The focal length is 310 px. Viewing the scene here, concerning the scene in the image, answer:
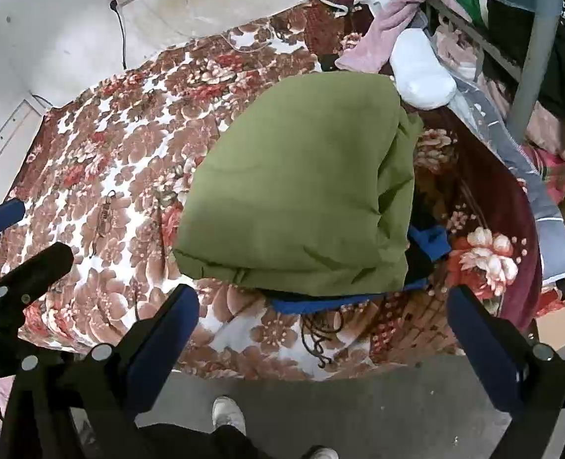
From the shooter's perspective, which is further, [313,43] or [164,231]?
[313,43]

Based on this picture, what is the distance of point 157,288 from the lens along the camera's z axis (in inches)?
22.94

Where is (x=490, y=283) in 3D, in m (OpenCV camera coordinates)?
(0.309, 0.090, 0.377)

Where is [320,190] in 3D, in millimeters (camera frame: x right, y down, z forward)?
(43, -44, 343)

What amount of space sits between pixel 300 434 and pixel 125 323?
0.651 meters

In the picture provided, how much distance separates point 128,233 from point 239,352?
1.358 feet

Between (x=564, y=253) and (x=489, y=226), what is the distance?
0.657ft

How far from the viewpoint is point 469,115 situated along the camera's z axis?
57.4 centimetres

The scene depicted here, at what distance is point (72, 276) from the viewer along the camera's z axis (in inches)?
26.25

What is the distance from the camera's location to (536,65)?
345 millimetres

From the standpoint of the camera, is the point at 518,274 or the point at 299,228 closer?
the point at 299,228

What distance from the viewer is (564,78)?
0.345 meters

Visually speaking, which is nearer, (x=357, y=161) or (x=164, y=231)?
(x=357, y=161)

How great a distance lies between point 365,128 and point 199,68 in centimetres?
99.3

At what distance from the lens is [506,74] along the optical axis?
48.9cm

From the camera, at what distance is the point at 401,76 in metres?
0.696

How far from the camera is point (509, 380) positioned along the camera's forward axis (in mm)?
58

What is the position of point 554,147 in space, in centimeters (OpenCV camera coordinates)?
(62.0, -17.9, 47.1)

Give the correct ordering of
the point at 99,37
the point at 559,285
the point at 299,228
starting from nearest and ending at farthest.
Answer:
the point at 299,228, the point at 559,285, the point at 99,37

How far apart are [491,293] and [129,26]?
5.289ft

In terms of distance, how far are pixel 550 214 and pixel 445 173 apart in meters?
0.235

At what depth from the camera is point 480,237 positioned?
40.0 centimetres

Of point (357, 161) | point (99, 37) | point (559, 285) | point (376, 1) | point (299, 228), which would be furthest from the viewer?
point (99, 37)
